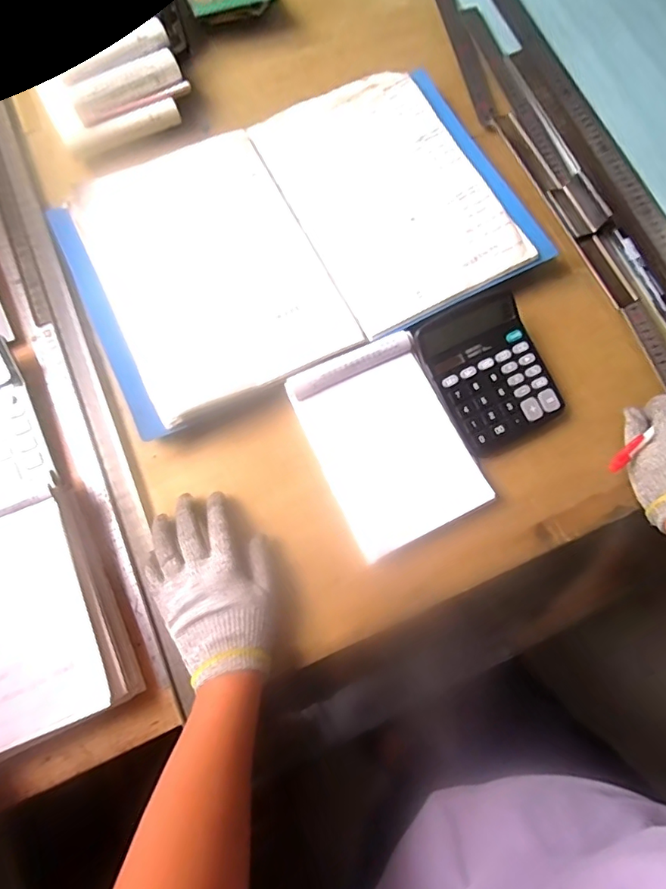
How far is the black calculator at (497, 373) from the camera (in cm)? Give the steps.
Endpoints: (457, 307), (523, 438)
True size ≈ 15.1 cm
Apparent size = √((523 - 457)² + (438 - 307)²) = 147 px
Focal length ≈ 500 px
Depth = focal length · true size / apparent size = 500 · 15.1 / 147 = 51.4 cm
